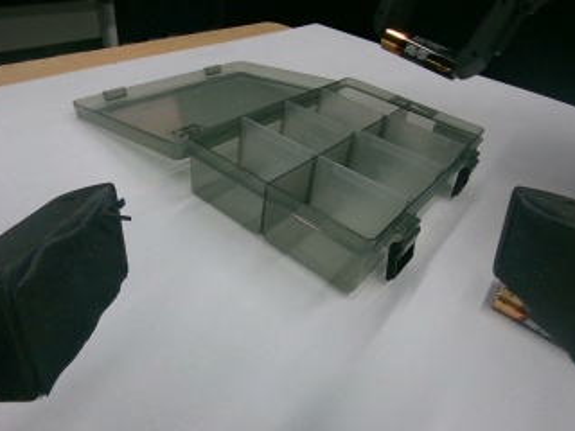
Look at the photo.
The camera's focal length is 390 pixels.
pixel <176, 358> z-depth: 6.6 in
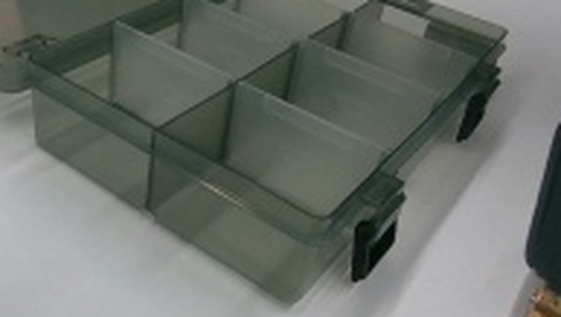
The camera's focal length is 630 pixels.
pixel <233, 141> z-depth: 10.0 in
